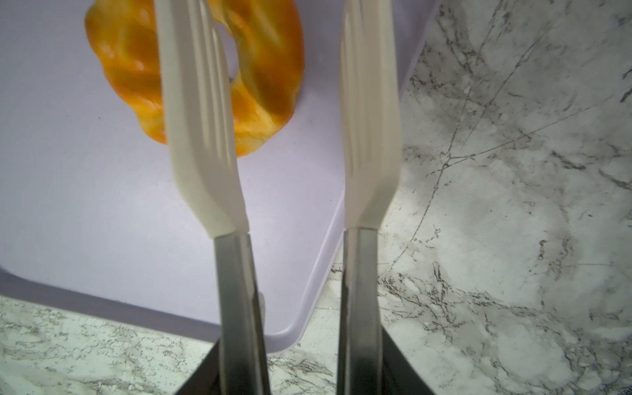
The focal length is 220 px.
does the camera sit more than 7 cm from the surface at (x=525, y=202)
Yes.
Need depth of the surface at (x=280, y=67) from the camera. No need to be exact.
In this image, the depth of the surface at (x=280, y=67) is roughly 10 cm.
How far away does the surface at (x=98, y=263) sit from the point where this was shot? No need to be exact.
The distance from the camera to the surface at (x=98, y=263) is 18 cm.
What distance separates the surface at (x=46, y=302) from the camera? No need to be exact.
In camera coordinates, the surface at (x=46, y=302) has a depth of 18 cm.
